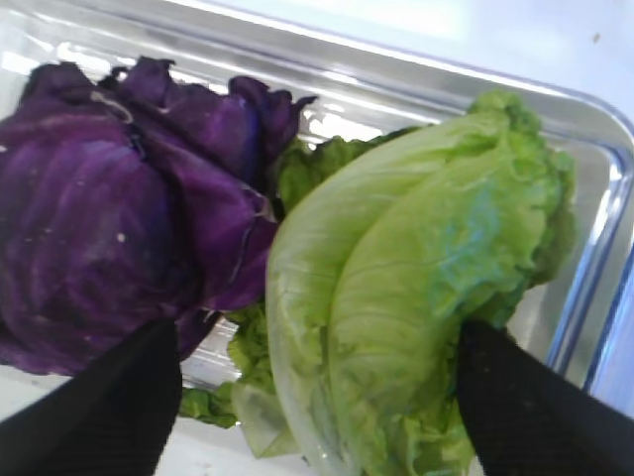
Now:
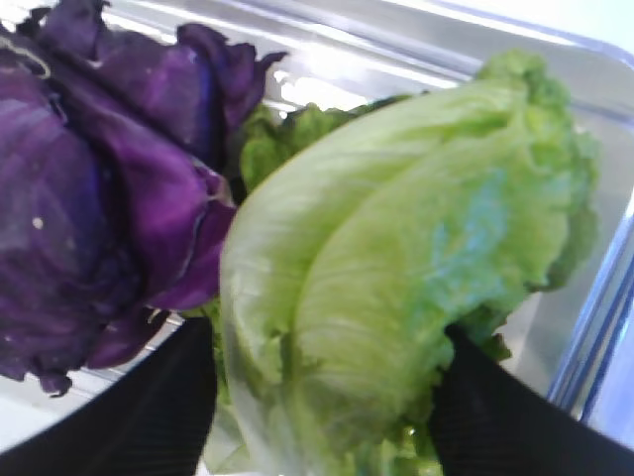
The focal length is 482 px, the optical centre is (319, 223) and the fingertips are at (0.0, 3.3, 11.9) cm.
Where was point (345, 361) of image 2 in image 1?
[375, 343]
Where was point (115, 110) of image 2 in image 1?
[181, 147]
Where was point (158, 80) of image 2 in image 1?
[215, 122]
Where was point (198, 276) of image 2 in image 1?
[246, 280]
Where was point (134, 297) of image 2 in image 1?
[193, 299]
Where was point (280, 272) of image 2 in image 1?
[318, 272]
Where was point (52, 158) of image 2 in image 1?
[132, 185]
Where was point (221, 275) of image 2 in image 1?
[268, 277]
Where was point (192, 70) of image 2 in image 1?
[242, 114]
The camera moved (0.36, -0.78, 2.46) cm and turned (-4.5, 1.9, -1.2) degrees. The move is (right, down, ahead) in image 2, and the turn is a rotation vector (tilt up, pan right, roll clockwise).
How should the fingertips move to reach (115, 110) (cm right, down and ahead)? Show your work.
Same point in image 1: (181, 147)
Lens distortion: small
Without the rotation = (181, 147) rotated by (4.5, -1.9, 1.2) degrees = (163, 104)
Disparity in x = 163 − 115 = 48 px
Pixels from centre = 163 − 319 = -156 px
Depth = (focal length × move right − pixels from centre × move ahead) / disparity = (482 × 0.36 − (-156) × 2.46) / 48 = (173.52 − (-383.76)) / 48 = 557.28 / 48 = 11.6 cm
Right of the camera = (x − centre x) × depth / focal length = (115 − 319) × 11.6 / 482 = -4.9 cm
Down from the camera = (y − centre y) × depth / focal length = (110 − 223) × 11.6 / 482 = -2.7 cm
From the fingertips = (right, down, depth) − fingertips = (-4.9, -2.7, 11.6) − (0.0, 3.3, 11.9) = (-4.9, -6.0, -0.3) cm
Between the fingers? no
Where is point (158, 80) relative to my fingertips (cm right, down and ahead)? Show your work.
Same point in image 1: (215, 122)
Lens distortion: small
Without the rotation = (215, 122) rotated by (4.5, -1.9, 1.2) degrees = (198, 78)
Disparity in x = 198 − 158 = 40 px
Pixels from centre = 198 − 319 = -121 px
Depth = (focal length × move right − pixels from centre × move ahead) / disparity = (482 × 0.36 − (-121) × 2.46) / 40 = (173.52 − (-297.66)) / 40 = 471.18 / 40 = 11.8 cm
Right of the camera = (x − centre x) × depth / focal length = (158 − 319) × 11.8 / 482 = -3.9 cm
Down from the camera = (y − centre y) × depth / focal length = (80 − 223) × 11.8 / 482 = -3.5 cm
From the fingertips = (right, down, depth) − fingertips = (-3.9, -3.5, 11.8) − (0.0, 3.3, 11.9) = (-3.9, -6.8, -0.1) cm
Between the fingers? no
